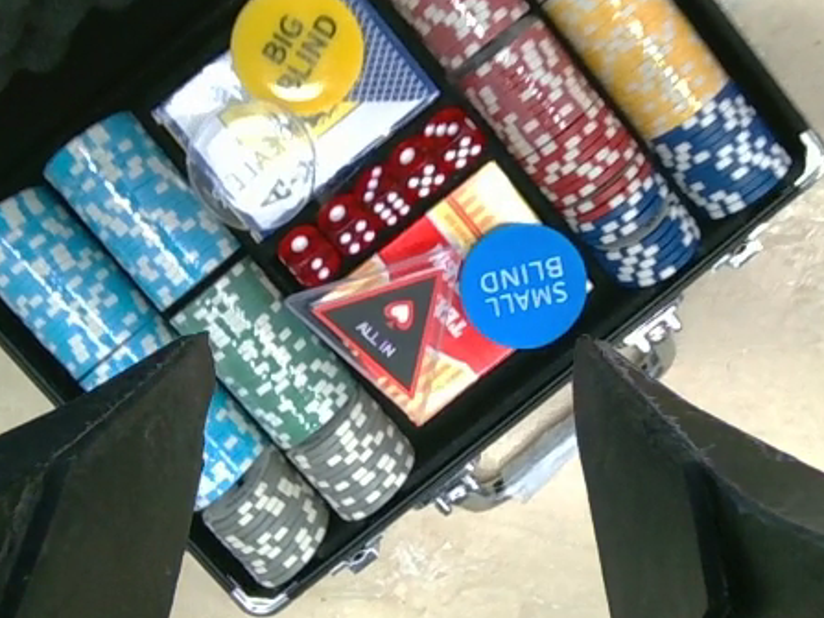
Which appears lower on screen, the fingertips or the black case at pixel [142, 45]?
The fingertips

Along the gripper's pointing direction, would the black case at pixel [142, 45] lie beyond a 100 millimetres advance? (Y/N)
Y

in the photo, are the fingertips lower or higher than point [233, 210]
Lower

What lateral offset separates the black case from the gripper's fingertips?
Left: 100 millimetres

